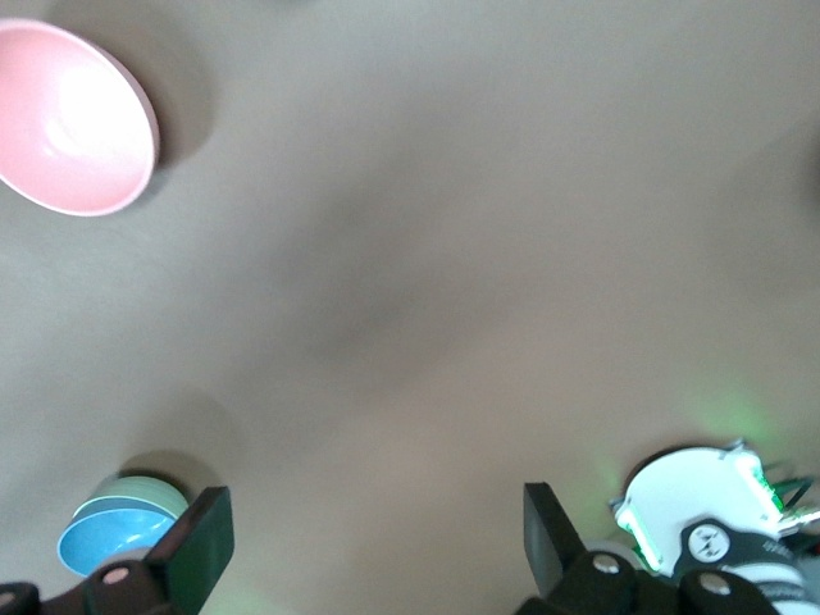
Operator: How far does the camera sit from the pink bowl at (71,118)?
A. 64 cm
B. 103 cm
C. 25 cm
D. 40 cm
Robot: D.
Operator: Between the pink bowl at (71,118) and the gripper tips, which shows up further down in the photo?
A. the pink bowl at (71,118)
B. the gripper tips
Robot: B.
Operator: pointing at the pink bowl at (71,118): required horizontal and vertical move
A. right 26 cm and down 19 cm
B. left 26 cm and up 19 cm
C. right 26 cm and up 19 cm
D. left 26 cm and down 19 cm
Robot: B.
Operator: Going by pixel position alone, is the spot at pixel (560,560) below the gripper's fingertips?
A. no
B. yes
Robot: B.
